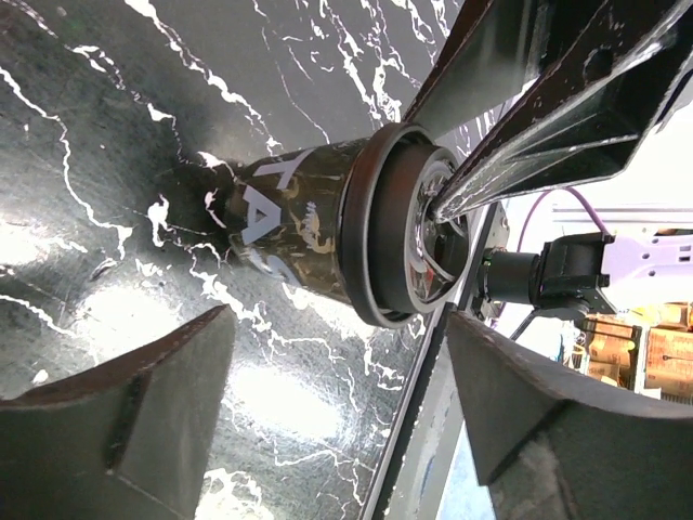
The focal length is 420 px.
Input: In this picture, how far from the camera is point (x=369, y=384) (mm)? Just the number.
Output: 358
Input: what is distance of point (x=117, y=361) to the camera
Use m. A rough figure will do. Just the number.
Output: 0.09
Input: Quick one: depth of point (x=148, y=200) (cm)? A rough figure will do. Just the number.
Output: 20
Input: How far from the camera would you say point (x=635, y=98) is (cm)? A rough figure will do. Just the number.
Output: 15
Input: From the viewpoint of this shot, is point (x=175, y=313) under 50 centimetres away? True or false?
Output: True
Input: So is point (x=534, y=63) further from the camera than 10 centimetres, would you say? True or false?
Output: True
